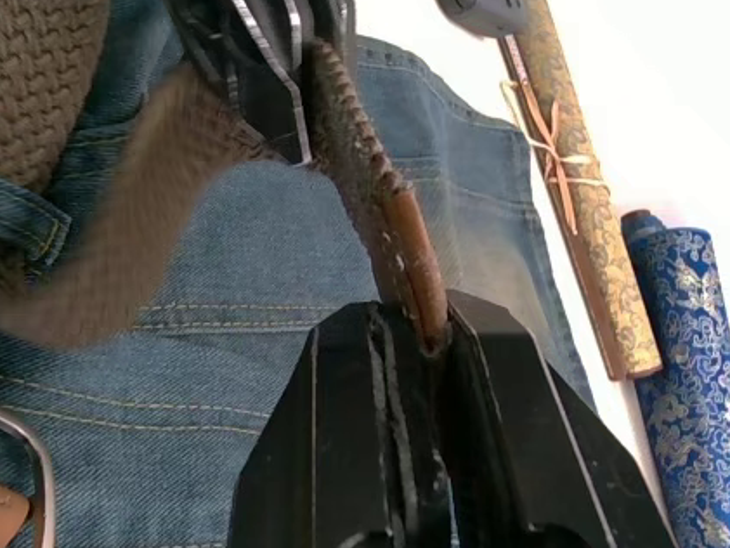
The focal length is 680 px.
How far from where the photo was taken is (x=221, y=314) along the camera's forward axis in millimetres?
228

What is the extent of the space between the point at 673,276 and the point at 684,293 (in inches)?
0.66

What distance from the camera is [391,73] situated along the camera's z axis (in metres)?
0.385

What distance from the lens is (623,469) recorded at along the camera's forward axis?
0.206ft

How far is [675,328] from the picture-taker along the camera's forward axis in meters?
0.564

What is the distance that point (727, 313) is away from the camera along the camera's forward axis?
0.590 metres

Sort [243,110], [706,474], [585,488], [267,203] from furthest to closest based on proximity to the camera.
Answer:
[706,474] → [267,203] → [243,110] → [585,488]

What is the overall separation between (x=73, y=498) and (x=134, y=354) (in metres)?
0.044

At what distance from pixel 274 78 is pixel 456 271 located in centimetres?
28.1

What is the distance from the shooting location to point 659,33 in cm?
67.7

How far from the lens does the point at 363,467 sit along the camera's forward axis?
0.199 ft

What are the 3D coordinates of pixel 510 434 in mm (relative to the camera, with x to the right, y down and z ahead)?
(13, 15, 63)

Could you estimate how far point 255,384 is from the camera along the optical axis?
0.738ft

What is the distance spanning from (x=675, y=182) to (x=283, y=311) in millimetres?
509

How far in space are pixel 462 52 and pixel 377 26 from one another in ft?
0.409

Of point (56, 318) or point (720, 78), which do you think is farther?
point (720, 78)

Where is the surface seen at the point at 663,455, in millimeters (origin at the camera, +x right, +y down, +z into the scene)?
(244, 148, 555)

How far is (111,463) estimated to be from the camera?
17.5cm

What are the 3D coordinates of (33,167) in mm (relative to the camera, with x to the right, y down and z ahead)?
(-75, -24, 154)

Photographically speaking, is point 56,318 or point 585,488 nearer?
point 585,488

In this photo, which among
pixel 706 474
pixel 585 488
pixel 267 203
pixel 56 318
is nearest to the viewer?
pixel 585 488

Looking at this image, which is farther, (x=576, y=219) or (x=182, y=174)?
(x=576, y=219)
